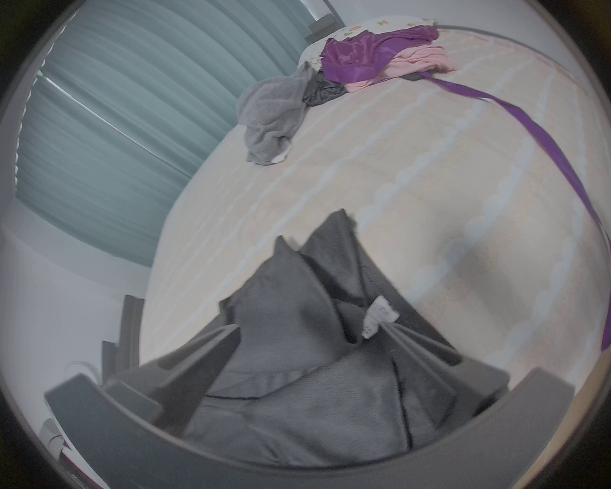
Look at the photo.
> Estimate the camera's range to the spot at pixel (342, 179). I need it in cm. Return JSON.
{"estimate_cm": 17.5}
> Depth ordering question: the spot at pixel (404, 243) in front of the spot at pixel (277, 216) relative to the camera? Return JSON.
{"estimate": true}
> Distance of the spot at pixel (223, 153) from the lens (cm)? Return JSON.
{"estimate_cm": 62.7}
